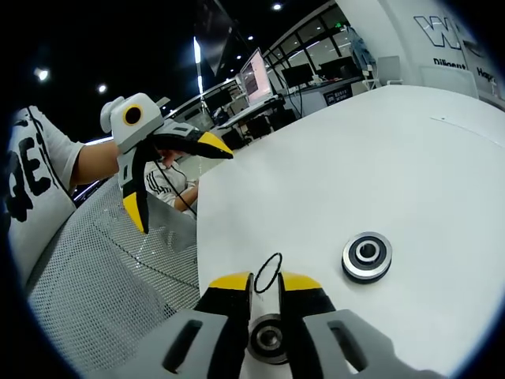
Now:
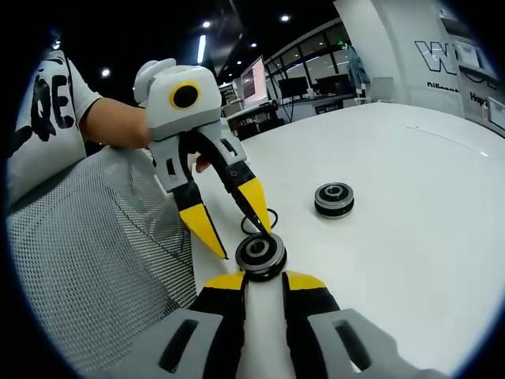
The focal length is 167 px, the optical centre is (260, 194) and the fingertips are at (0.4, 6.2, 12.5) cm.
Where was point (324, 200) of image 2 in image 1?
[357, 266]
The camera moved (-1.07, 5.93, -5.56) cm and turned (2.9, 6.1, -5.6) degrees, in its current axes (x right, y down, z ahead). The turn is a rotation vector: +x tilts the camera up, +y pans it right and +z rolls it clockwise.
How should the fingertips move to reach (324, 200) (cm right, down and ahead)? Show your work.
Same point in image 1: (357, 266)
Lens distortion: too large to triangulate
Depth by eye ≈ 16.2 cm
Right of the camera ≈ 6.6 cm
Down from the camera ≈ 0.6 cm
From the fingertips = (right, down, depth) − fingertips = (6.6, 0.6, 16.2) − (0.4, 6.2, 12.5) = (6.2, -5.6, 3.7) cm
Would the fingertips close on that exact spot? no
